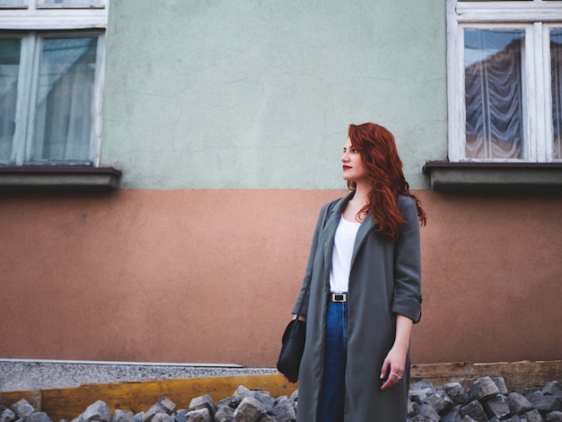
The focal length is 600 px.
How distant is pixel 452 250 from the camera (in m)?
4.82

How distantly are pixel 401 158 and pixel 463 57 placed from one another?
1079 mm

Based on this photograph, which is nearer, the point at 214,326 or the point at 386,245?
the point at 386,245

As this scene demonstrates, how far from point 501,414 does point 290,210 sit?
7.20 ft

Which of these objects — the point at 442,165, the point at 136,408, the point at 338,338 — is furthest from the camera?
the point at 442,165

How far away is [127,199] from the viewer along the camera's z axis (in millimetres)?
5020

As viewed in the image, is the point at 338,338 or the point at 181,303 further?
the point at 181,303

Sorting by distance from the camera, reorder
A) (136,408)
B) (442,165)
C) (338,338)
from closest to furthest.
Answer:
(338,338) < (136,408) < (442,165)

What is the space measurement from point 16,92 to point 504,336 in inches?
184

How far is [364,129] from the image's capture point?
286 cm

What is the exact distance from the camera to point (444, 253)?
15.8 feet

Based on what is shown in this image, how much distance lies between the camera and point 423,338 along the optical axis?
187 inches

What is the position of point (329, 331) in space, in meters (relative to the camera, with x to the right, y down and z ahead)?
(0.21, 0.53, 2.64)

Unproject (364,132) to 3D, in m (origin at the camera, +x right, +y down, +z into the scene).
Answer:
(0.39, -0.37, 2.85)

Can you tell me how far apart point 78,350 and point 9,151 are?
1.88 meters

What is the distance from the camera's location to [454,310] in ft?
15.6

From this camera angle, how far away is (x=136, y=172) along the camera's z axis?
5.05 meters

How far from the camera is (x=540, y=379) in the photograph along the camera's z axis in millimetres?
4070

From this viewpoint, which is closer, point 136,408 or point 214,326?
point 136,408

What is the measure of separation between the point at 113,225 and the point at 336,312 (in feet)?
9.47

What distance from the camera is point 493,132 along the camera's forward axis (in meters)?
5.11

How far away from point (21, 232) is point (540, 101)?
4.52 metres

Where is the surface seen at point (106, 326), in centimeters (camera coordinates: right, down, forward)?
(-143, 94, 490)
